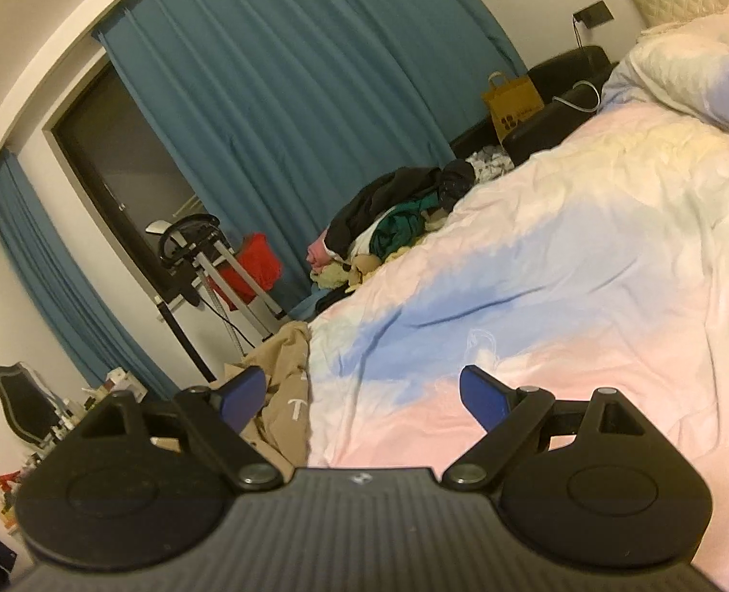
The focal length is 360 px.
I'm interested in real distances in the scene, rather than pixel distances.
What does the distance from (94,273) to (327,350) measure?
189.1 cm

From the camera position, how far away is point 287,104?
1471mm

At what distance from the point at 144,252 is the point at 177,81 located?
996 millimetres

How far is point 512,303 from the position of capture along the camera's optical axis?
39.9cm

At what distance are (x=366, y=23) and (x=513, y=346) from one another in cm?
172.7

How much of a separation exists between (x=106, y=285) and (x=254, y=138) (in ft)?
4.035

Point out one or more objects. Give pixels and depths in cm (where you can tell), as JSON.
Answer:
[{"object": "stand", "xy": [246, 295]}, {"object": "yellow paper bag", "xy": [512, 108], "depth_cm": 131.6}, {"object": "cluttered desk", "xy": [69, 421]}, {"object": "duvet", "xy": [574, 300], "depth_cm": 33.1}]

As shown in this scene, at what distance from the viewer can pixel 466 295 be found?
1.537 feet

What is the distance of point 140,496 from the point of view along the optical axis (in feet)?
0.143

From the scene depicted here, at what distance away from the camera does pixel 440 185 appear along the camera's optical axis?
1.235 meters

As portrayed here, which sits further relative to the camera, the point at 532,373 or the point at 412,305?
the point at 412,305

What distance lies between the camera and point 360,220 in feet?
4.154

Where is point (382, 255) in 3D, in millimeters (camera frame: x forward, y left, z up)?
(1277, -65, 147)

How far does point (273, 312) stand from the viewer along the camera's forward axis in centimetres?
141.8

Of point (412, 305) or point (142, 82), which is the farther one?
point (142, 82)

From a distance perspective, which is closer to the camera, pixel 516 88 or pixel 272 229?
pixel 516 88

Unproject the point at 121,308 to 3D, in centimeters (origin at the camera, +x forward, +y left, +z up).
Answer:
(175.2, 142.6, -8.1)

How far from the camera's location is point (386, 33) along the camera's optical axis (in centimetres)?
139.4
